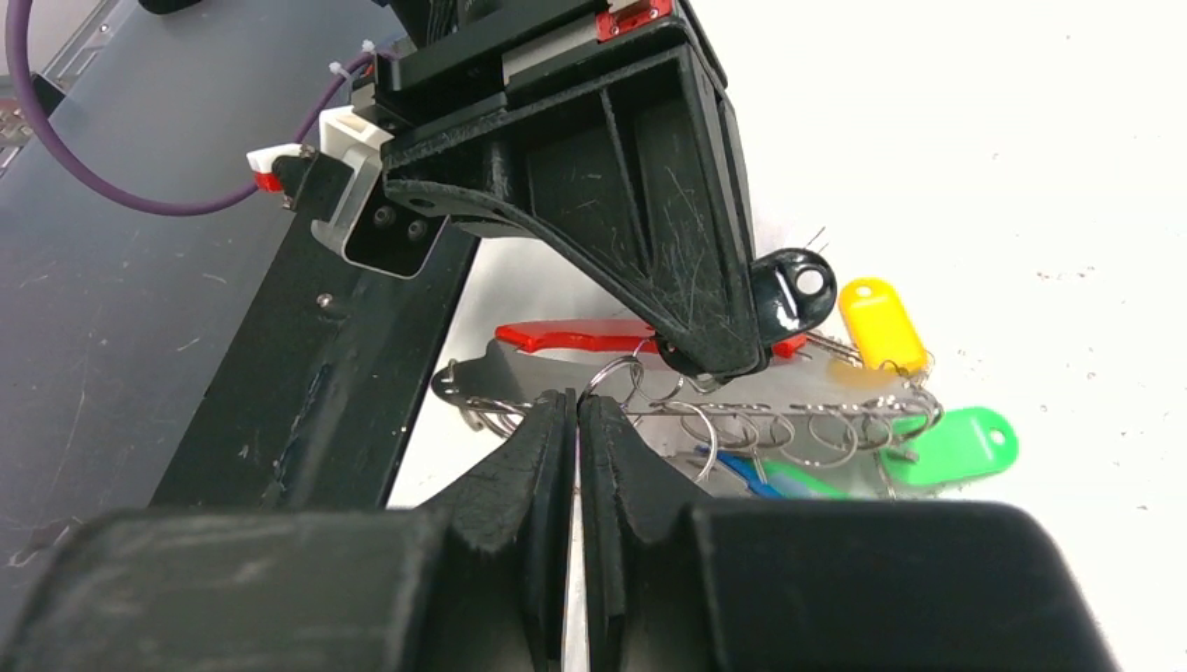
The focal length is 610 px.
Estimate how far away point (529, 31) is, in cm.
15.5
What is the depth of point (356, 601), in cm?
3.1
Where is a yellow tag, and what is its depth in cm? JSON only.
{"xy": [875, 315], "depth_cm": 22.2}
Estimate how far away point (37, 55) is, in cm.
62.8
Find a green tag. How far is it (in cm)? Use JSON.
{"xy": [966, 448], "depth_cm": 20.0}
